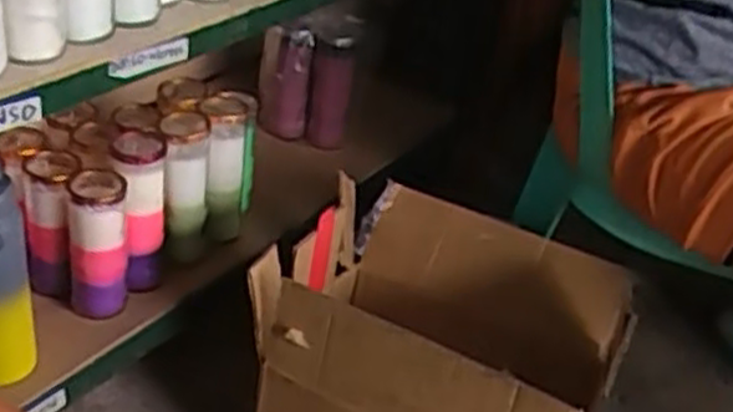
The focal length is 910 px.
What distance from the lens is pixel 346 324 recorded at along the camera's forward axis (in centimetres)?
103.2

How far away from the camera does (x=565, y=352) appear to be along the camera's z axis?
1.257 m

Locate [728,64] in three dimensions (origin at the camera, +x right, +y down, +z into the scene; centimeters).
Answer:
(41.7, -16.4, 108.1)

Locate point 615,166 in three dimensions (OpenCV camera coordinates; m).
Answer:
(0.298, -0.048, 1.120)

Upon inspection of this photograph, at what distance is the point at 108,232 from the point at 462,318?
0.493 metres

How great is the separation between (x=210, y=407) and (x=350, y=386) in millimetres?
268

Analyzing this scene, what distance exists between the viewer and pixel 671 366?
5.346 feet

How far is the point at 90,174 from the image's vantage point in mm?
1197

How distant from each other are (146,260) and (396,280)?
35.3 cm

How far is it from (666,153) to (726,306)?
0.627 metres

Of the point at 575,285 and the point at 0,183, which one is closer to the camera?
the point at 0,183

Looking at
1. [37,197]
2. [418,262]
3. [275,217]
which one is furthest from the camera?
[275,217]

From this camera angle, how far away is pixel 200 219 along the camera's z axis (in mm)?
1342

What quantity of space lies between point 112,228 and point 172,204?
0.583ft

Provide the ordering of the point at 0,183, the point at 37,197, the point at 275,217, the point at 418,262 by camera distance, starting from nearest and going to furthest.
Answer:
the point at 0,183
the point at 37,197
the point at 418,262
the point at 275,217

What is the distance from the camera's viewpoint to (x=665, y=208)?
1090 millimetres

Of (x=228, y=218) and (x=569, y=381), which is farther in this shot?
(x=228, y=218)

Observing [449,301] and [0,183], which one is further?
[449,301]

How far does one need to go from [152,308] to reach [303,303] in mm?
305

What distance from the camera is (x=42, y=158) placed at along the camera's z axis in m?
1.217

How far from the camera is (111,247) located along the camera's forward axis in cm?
115.5

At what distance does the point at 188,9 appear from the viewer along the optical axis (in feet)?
3.648

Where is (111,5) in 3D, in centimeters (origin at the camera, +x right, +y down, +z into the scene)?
(-27.9, -21.9, 97.8)
